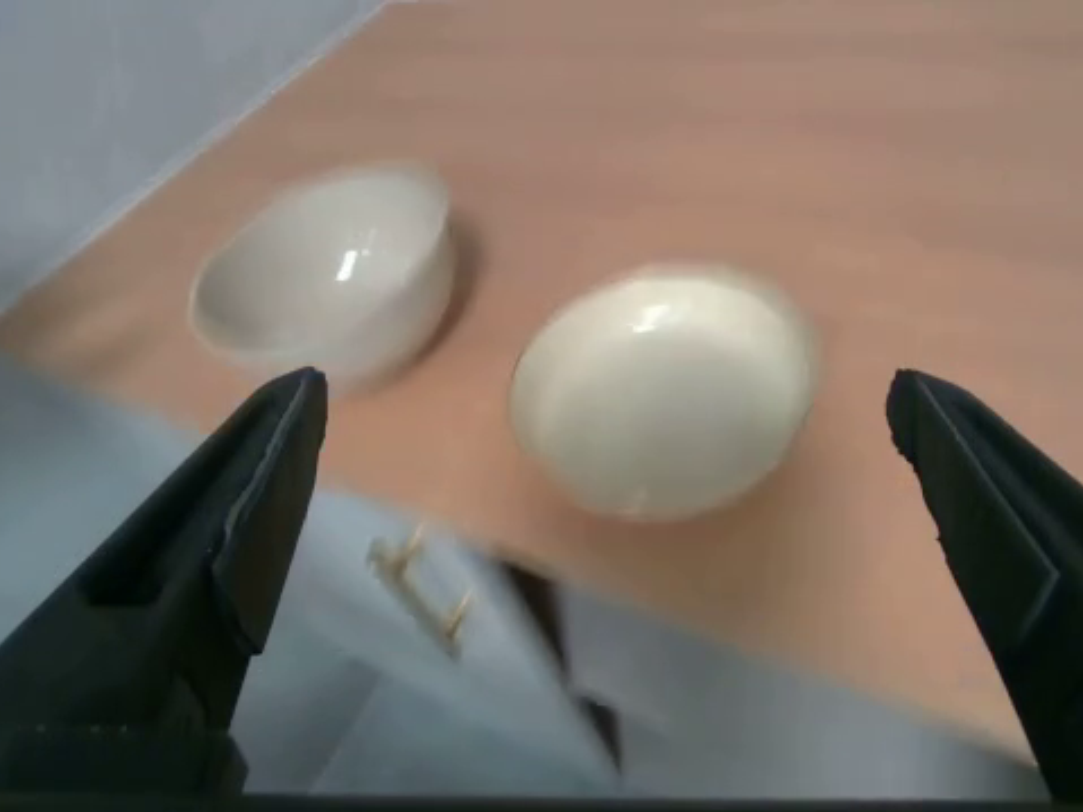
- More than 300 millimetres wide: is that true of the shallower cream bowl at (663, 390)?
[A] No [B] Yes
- [A]
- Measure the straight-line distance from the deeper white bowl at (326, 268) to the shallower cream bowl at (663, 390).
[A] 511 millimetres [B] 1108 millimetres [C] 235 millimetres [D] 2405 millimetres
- [C]
